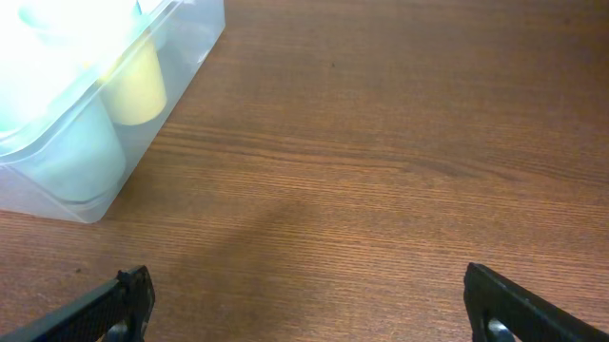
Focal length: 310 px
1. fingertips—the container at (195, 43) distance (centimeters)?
Around 29.9 centimeters, I'd say.
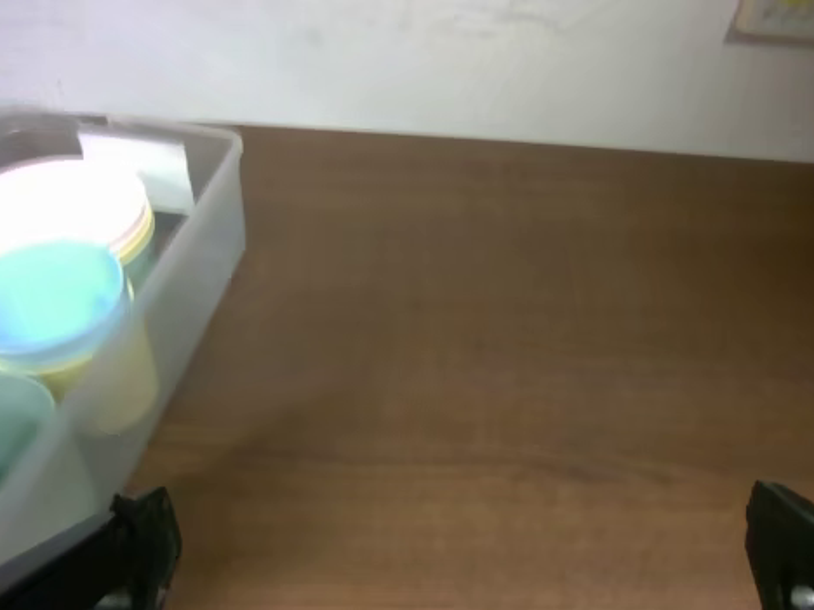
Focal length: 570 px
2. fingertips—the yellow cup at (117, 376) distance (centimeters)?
Around 25.4 centimeters, I'd say.
